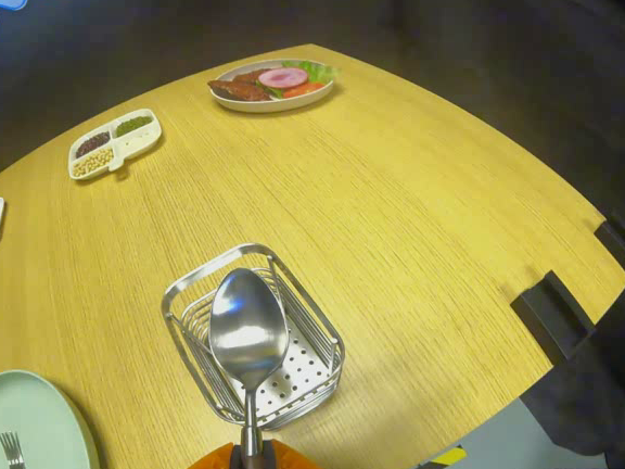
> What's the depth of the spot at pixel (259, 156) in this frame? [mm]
407 mm
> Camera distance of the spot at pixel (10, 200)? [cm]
46.7 cm
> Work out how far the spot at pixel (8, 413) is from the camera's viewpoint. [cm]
20.0 cm
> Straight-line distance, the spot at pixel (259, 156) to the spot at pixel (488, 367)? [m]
0.337 m
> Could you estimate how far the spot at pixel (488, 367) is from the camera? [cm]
21.7 cm
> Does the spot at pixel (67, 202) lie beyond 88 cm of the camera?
no
